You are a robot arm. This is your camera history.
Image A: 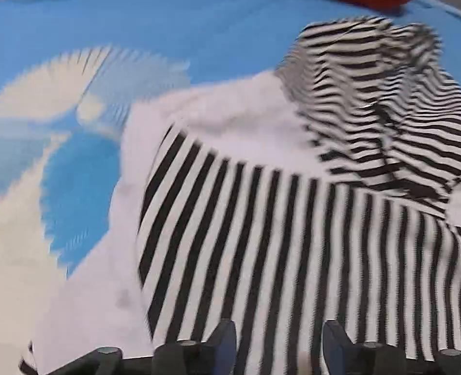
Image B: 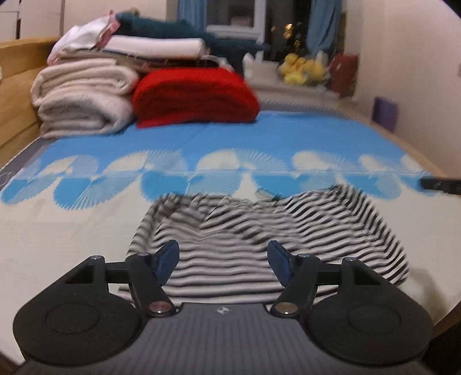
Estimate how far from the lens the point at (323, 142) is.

0.833 meters

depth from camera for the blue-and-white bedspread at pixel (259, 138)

0.826 meters

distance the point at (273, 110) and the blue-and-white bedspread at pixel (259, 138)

0.474 meters

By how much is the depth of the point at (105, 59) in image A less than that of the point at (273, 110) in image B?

0.770 meters

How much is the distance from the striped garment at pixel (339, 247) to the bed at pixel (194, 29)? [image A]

0.361 meters

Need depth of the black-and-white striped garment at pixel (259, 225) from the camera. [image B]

0.354 meters

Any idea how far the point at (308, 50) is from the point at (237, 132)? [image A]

0.187 meters

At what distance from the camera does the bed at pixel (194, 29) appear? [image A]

0.468 meters

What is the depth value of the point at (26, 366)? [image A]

0.187 meters

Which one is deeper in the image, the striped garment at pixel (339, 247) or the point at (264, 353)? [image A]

The striped garment at pixel (339, 247)

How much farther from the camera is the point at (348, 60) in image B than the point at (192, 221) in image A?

0.935 meters

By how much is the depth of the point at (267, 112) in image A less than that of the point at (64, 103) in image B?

0.388 meters

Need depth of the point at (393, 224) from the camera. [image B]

0.423 meters

